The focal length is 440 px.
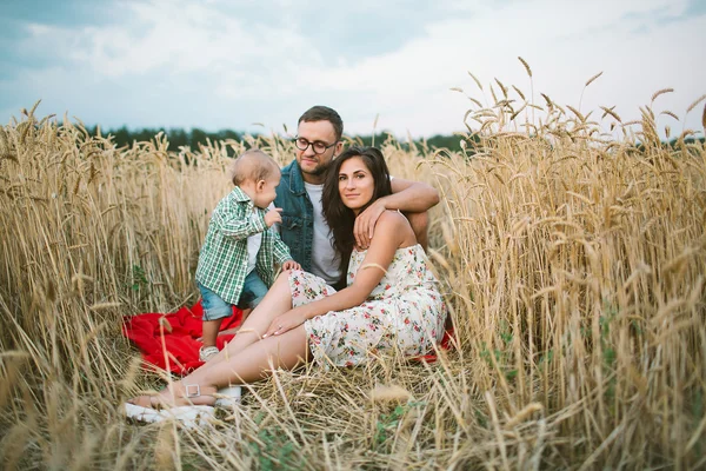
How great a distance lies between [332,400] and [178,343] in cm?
127

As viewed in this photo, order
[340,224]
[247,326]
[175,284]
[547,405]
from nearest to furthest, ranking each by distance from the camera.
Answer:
[547,405]
[247,326]
[340,224]
[175,284]

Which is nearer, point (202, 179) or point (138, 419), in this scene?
point (138, 419)

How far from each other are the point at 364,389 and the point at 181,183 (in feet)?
8.93

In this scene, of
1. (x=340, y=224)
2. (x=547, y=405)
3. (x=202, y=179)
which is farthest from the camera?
(x=202, y=179)

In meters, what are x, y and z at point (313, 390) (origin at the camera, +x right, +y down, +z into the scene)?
(-0.18, 0.70, 2.00)

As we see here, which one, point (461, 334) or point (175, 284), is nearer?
point (461, 334)

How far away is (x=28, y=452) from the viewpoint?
1.50 metres

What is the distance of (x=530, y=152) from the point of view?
2289mm

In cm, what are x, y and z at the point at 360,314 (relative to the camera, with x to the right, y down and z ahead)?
(4, 40, 220)

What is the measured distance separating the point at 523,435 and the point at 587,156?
139 centimetres

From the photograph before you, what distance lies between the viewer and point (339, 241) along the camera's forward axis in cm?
288

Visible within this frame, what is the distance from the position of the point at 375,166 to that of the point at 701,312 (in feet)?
5.61

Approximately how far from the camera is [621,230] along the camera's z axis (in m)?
1.78

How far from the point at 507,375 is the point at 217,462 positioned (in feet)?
3.60

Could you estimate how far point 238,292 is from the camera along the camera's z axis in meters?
2.72

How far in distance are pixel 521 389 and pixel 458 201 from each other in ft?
4.01

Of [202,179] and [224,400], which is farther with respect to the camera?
[202,179]

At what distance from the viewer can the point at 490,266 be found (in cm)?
223

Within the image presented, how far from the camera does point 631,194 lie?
6.27 ft

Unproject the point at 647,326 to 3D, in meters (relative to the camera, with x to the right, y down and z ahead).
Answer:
(0.87, 0.27, 1.30)

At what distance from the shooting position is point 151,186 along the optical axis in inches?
148

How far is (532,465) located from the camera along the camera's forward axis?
4.14 ft
